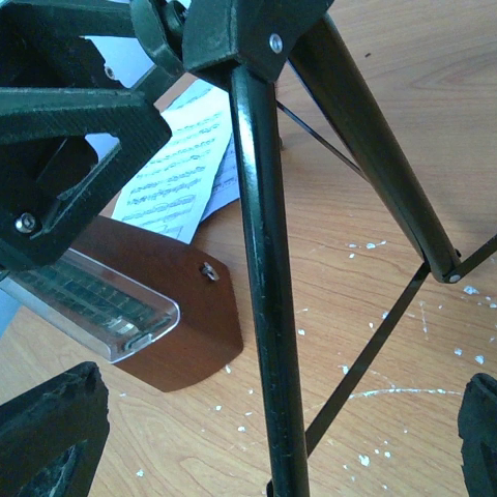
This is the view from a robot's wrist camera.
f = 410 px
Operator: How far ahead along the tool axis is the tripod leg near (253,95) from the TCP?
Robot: 1.6 inches
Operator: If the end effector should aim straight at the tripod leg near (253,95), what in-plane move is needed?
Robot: 0.3 inches left; 2.3 inches up
